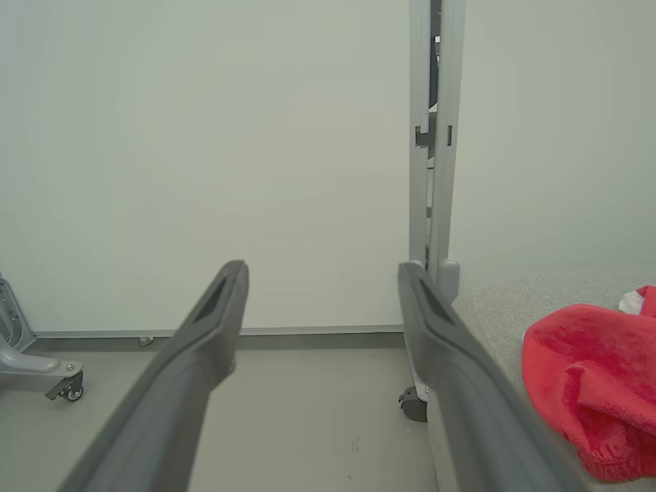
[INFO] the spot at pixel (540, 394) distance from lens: 11.4 inches.
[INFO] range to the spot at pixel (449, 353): 3.2 inches.
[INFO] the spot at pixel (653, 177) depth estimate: 26.7 inches.
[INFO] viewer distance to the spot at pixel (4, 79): 26.2 inches.
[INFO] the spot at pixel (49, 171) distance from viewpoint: 29.0 inches.
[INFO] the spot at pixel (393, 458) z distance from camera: 24.9 inches.
